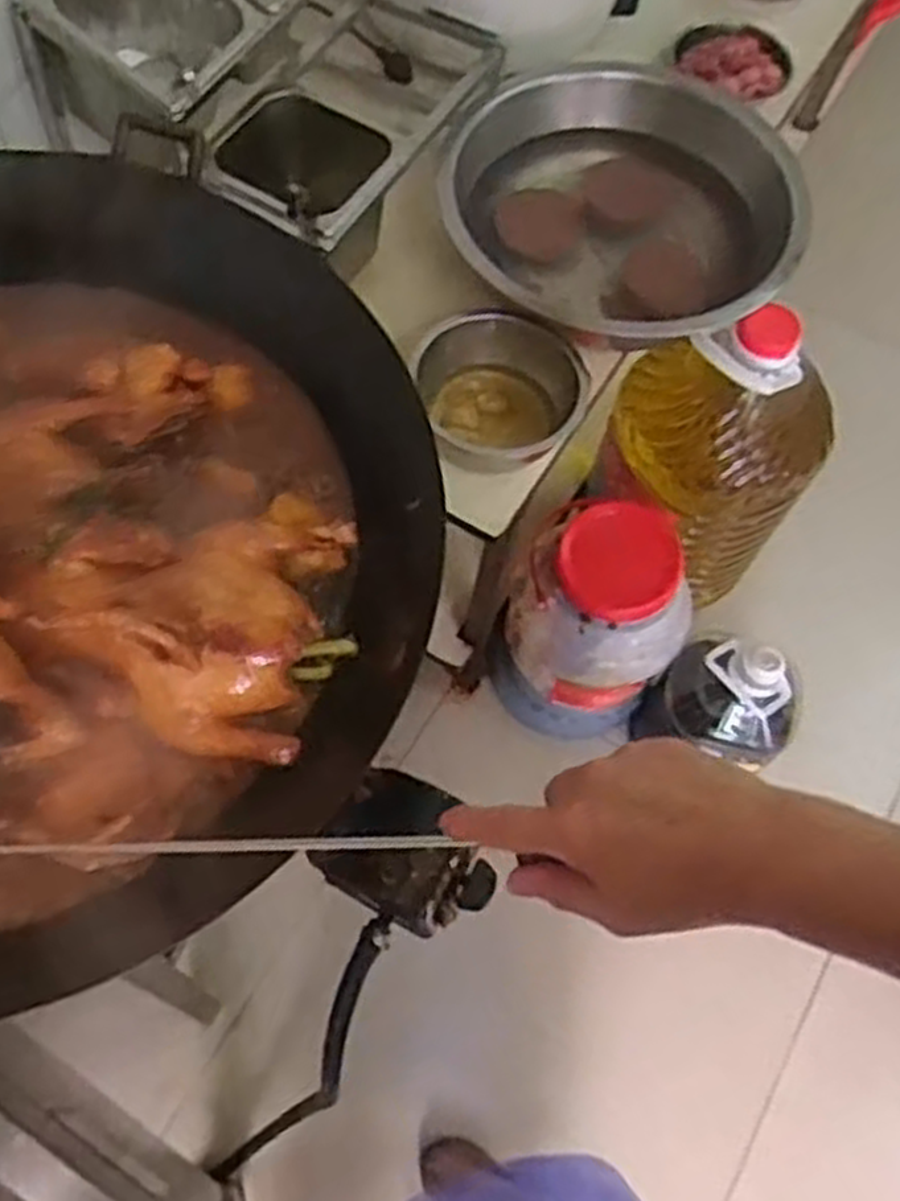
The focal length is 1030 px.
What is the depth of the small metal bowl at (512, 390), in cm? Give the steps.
Edge pixels: (414, 383), (590, 383)
True span ≈ 18.2 cm
Span in the image = 590 − 414 = 176 px
Depth = focal length × true span ÷ span in the image = 1030 × 18.2 ÷ 176 = 106.5 cm
